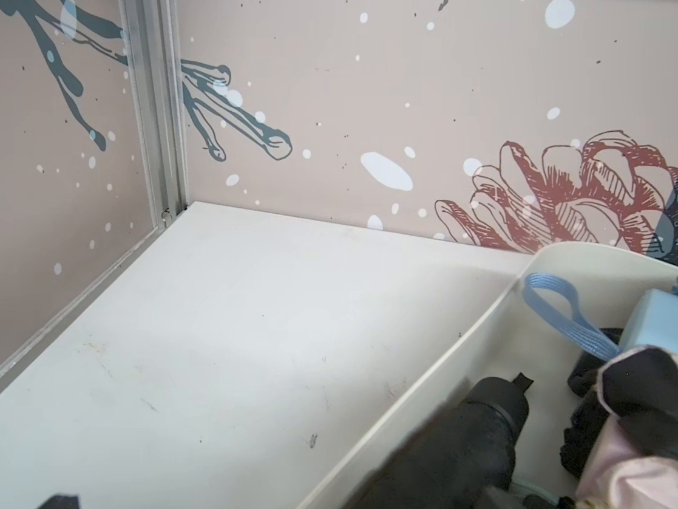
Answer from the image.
From this vantage point, how far off is the storage box at (416, 419)? Answer in millimetres.
Around 186 mm
Along the viewing direction, how far away is the point at (182, 366)? Answer in millimetres.
Around 272 mm
how much behind the point at (436, 319) is the point at (619, 222)
Answer in millimetres.
Around 138 mm
what is distance between the storage box at (416, 419) and the point at (211, 22)
Answer in millimetres.
Around 439 mm
is the point at (211, 22) further away than 1000 mm from cam
No
